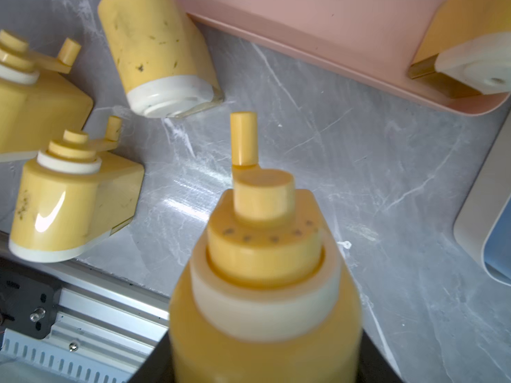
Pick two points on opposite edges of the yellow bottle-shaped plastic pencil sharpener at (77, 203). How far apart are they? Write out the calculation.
Physical size ~ 7.5 cm
Edge pixels: (44, 150), (100, 240)
Apparent size = sqrt((100 - 44)**2 + (240 - 150)**2) = 106 px
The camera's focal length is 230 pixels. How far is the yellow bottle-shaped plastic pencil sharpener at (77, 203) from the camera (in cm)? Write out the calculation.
Depth = focal length * physical size / apparent size = 230 * 7.5 / 106 = 16.3 cm
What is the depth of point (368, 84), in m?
0.202
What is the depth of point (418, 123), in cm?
21.0
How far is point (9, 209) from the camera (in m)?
0.245
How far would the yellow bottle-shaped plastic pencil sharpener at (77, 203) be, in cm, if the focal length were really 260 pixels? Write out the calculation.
Depth = focal length * physical size / apparent size = 260 * 7.5 / 106 = 18.4 cm
